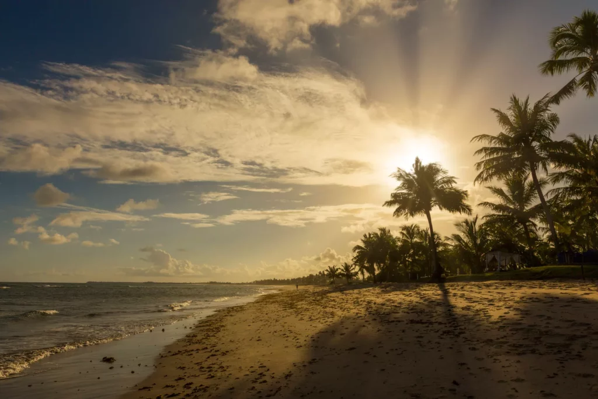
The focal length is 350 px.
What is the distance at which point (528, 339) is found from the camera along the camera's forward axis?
927 centimetres

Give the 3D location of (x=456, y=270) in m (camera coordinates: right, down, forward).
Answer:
(35.11, 15.70, 76.94)

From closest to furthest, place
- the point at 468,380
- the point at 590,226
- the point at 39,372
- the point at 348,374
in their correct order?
the point at 468,380, the point at 348,374, the point at 39,372, the point at 590,226

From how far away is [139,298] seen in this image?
227 ft

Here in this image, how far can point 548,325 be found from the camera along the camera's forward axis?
10.1 metres

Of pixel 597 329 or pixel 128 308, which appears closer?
pixel 597 329

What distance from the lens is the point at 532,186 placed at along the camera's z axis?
136 ft

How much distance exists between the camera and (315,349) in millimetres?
12023

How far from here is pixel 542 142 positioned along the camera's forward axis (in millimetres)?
32250

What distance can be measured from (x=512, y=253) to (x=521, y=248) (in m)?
3.20

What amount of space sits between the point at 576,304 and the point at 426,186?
87.9ft

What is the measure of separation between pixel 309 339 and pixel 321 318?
5.03 meters

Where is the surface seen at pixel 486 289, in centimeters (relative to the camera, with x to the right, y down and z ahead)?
(1100, 527, 2028)

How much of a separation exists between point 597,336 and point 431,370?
4361 millimetres

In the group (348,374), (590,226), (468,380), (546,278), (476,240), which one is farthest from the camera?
(476,240)

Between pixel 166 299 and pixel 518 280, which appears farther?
pixel 166 299

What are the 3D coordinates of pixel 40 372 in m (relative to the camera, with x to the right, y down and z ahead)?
(-9.43, 6.29, 12.60)

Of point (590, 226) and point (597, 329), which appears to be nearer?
point (597, 329)

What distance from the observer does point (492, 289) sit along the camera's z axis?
19.8 m

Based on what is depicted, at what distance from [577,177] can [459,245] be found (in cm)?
2445

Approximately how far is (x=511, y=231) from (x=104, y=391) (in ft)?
160

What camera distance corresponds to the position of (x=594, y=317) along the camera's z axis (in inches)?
400

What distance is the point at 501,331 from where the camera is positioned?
1028cm
